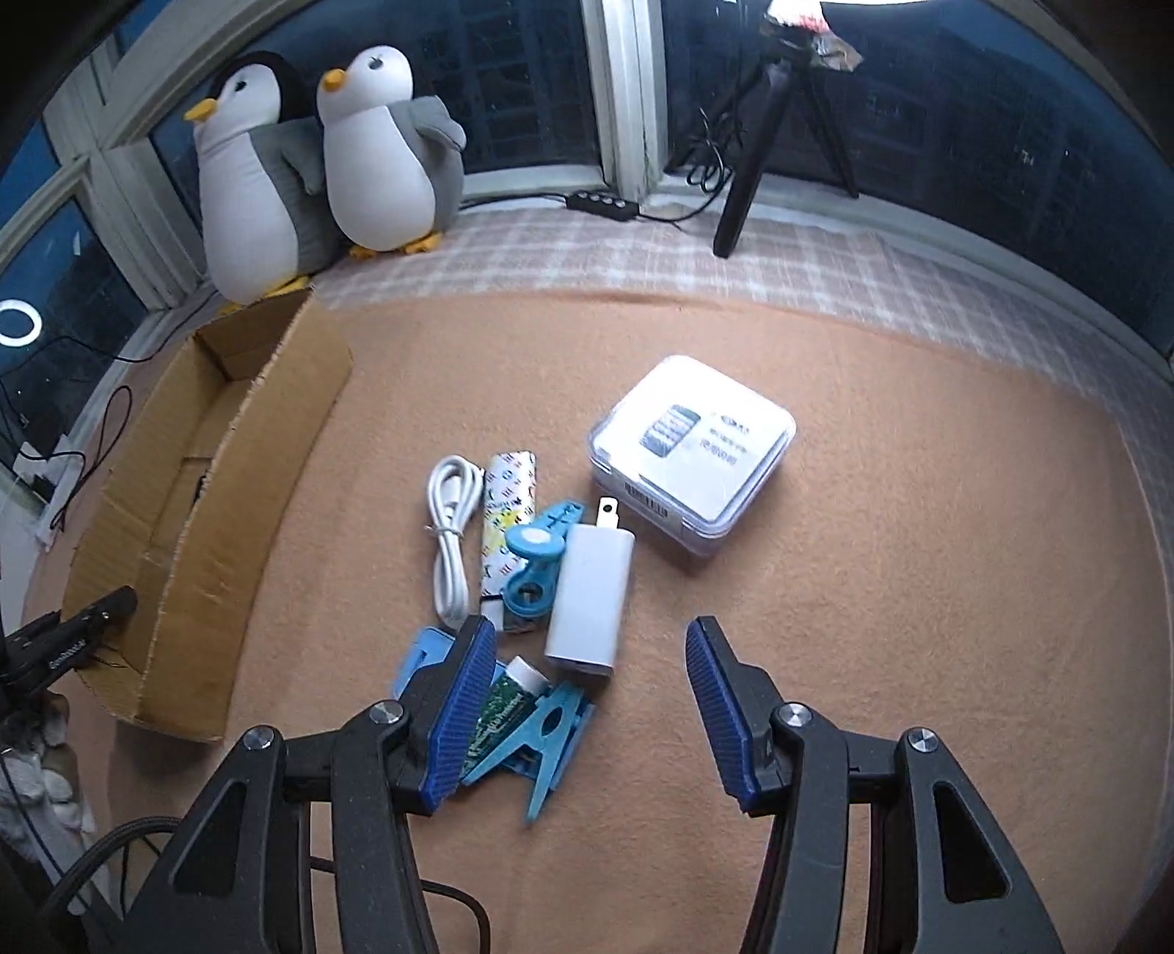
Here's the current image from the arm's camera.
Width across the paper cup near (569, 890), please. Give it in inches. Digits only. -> not visible
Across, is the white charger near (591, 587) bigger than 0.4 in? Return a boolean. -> true
